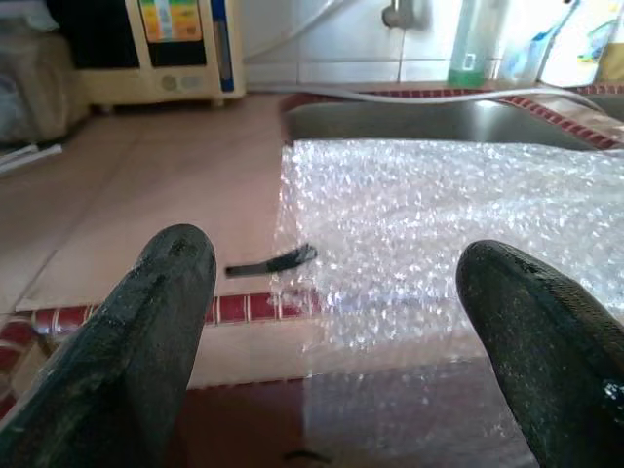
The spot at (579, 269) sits 25.5 cm from the camera.
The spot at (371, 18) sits 68.4 cm from the camera.
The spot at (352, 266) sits 26.2 cm from the camera.
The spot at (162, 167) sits 41.8 cm from the camera.
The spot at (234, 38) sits 52.4 cm from the camera.
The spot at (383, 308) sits 24.4 cm from the camera.
